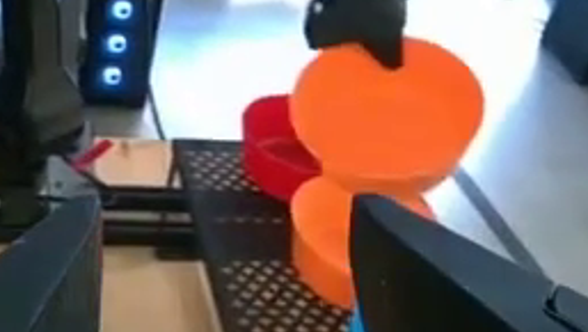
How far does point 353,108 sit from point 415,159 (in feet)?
0.175

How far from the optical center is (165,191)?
79.5 cm

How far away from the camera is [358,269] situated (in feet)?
0.357

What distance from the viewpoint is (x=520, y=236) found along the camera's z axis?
2.482m

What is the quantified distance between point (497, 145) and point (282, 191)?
2.456 m

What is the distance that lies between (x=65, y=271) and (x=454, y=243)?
45 mm

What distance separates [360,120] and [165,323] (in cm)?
28.4

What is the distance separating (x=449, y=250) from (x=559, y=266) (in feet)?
8.034

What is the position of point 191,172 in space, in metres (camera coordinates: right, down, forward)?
(-0.089, 0.006, 0.638)

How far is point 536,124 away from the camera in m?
3.197

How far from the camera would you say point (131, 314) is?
67.0 centimetres

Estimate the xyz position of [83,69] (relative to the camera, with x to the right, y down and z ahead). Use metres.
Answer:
(-0.691, -0.314, 2.365)

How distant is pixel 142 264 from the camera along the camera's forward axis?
0.724 metres

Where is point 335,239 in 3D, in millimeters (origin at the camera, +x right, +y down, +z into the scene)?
(27, 52, 553)

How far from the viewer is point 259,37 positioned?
10.818ft

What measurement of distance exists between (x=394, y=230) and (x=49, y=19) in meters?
0.563

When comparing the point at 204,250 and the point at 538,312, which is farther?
the point at 204,250

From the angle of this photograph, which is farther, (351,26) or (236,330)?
(236,330)

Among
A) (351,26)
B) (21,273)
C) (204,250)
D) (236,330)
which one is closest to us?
(21,273)

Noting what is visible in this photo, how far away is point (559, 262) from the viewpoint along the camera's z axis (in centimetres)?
242.6

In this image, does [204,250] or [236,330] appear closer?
[236,330]

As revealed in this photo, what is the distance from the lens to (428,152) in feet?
1.640

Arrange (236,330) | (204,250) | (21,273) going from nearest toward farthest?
1. (21,273)
2. (236,330)
3. (204,250)
